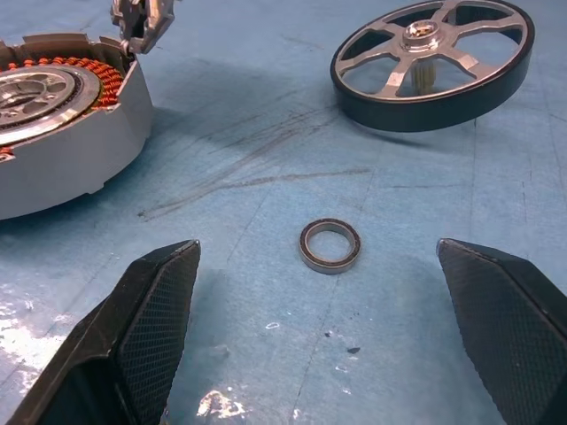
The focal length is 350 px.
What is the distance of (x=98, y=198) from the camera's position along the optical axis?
0.463ft

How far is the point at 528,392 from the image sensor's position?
0.208 ft

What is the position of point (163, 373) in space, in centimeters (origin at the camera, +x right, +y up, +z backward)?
(-2.5, -3.5, -7.6)

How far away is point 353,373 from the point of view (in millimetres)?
94

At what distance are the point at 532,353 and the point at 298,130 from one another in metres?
0.128

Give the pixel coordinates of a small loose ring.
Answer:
(330,244)

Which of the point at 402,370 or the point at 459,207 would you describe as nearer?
the point at 402,370

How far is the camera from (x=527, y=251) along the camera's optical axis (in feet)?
0.384

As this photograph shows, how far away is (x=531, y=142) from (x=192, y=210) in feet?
0.497

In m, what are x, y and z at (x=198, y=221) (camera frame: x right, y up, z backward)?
(-0.030, -0.003, -0.132)

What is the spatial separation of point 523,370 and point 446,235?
0.208 ft

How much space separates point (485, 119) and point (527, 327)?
13.4cm

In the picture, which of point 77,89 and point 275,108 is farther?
point 275,108

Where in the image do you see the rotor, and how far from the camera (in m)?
(433, 58), 0.154 m

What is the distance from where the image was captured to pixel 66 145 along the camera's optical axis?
0.117 metres

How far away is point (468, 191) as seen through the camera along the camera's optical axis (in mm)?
137

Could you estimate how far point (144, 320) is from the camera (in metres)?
0.066

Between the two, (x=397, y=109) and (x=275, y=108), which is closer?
(x=397, y=109)

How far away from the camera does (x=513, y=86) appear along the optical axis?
14.1cm
